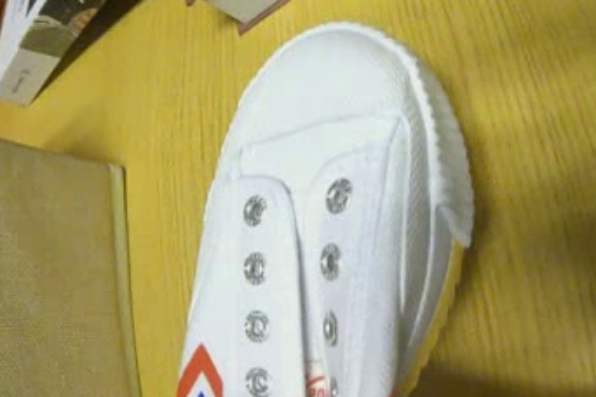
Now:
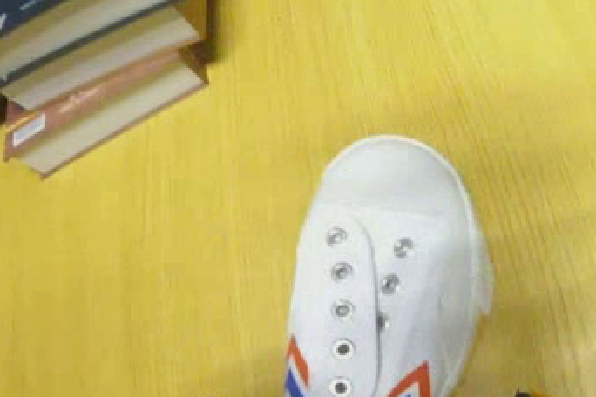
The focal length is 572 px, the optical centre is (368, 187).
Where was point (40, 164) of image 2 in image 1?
[242, 7]
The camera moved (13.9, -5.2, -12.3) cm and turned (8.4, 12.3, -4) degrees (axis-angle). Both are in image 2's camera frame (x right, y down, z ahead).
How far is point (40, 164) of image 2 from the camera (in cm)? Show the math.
Same point in image 1: (242, 7)
Lens distortion: too large to triangulate
Depth ~ 40.2 cm
